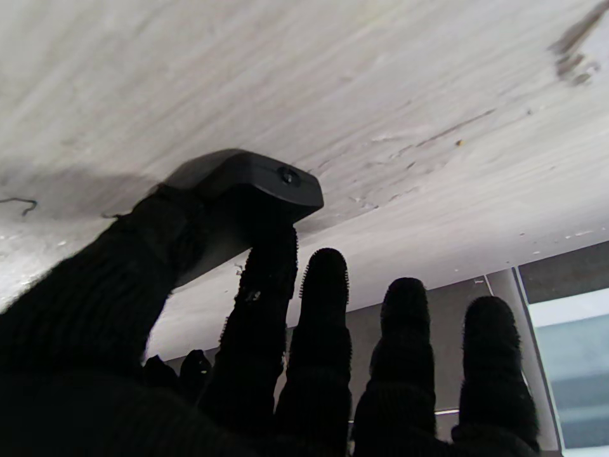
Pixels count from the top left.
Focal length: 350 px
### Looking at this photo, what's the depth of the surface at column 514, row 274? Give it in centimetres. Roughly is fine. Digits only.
43

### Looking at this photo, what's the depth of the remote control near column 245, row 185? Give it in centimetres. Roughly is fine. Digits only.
9

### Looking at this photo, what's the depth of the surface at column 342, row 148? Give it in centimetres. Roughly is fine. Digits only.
11

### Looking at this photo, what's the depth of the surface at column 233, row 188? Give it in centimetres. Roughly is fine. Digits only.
9

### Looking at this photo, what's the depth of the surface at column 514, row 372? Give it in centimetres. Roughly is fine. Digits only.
12

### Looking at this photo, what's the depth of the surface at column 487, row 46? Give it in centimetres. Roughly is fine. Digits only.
8

